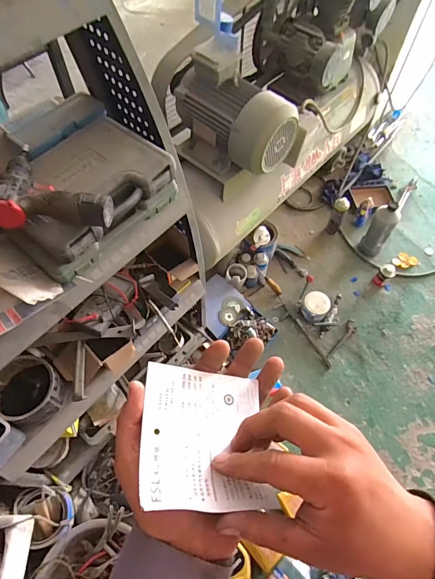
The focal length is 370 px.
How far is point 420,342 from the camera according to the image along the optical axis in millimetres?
1589

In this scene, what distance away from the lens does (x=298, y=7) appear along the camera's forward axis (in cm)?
151.1

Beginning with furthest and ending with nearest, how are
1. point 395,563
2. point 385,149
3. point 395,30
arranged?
1. point 385,149
2. point 395,30
3. point 395,563

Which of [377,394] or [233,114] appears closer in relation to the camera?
[233,114]

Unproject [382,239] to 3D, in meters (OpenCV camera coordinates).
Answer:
(0.762, -0.232, 1.711)

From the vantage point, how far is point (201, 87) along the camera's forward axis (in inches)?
45.09

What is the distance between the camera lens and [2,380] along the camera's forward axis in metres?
0.934

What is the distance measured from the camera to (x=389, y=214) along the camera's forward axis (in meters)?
1.628

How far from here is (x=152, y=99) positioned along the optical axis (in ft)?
2.395

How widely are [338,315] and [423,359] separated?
1.259 feet

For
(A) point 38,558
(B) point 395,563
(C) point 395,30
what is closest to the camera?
(B) point 395,563

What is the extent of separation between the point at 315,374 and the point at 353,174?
1158 millimetres

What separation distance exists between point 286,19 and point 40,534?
2027 millimetres

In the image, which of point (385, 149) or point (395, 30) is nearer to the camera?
point (395, 30)

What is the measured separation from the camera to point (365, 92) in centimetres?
176.6

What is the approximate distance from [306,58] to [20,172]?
1097mm

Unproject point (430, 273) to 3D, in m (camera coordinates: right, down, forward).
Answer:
(1.029, -0.076, 1.788)

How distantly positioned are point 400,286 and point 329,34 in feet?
3.611

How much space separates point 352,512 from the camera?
22.8 cm

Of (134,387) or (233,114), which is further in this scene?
(233,114)

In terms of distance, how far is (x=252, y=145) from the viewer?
1.103 m

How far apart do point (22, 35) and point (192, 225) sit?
1.688 ft

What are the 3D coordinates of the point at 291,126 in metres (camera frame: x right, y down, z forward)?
(0.228, -0.504, 1.144)
